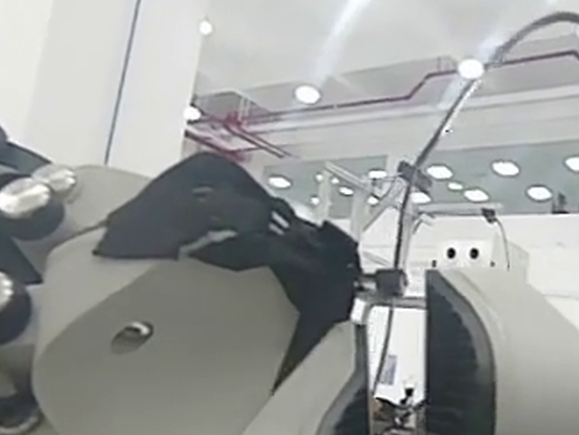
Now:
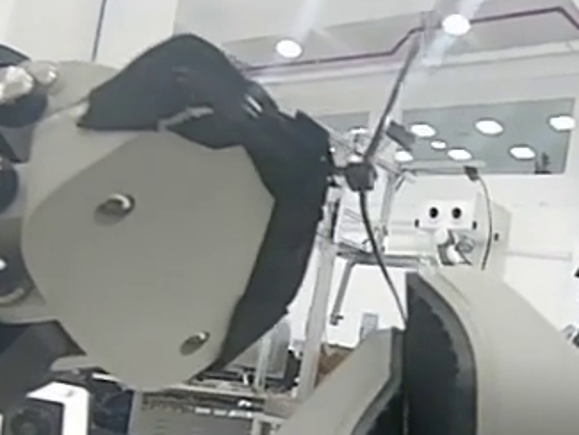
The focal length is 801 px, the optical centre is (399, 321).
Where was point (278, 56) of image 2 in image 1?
[297, 101]
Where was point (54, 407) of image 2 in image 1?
out of view
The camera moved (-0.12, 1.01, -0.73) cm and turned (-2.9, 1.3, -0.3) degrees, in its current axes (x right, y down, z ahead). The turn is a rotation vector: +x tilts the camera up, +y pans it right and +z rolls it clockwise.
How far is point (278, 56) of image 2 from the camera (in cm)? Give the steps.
In image 1: (297, 101)
Lens distortion: small
With the camera's turn undone = (297, 101) rotated by (2.9, -1.3, 0.3) degrees = (278, 55)
Shift in y = 55 - 56 = -1 px, too small to triangulate
Estimated depth ≈ 707.9 cm
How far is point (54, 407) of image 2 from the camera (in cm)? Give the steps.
In image 1: out of view, so can't triangulate
Estimated depth ≈ 22.7 cm
